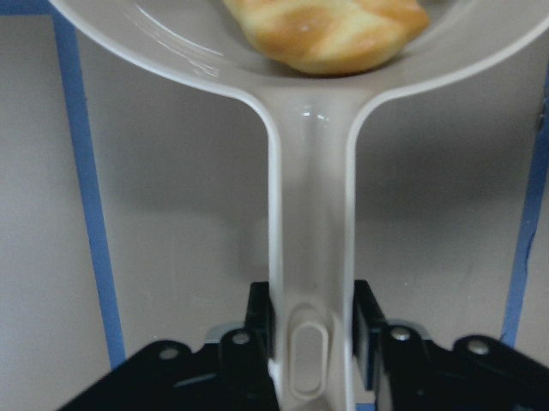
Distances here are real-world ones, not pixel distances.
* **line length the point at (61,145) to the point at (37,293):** 9 cm
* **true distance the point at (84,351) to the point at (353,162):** 20 cm
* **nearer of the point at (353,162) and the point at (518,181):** the point at (353,162)
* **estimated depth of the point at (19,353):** 23 cm
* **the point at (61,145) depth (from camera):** 20 cm
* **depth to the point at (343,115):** 14 cm
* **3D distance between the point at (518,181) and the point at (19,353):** 30 cm
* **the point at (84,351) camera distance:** 24 cm
